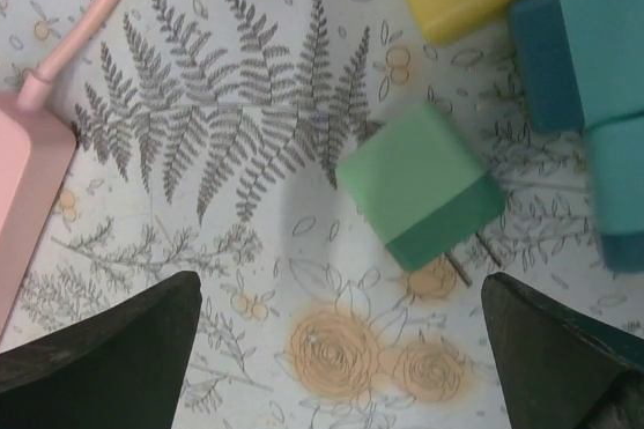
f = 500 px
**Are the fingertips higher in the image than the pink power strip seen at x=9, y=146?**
No.

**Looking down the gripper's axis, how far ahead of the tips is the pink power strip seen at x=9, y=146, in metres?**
Close to 0.080 metres.

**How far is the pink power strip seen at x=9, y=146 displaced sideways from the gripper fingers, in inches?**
It's 5.7 inches left.

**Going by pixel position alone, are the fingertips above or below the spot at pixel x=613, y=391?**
In the shot, the fingertips are above the spot at pixel x=613, y=391.

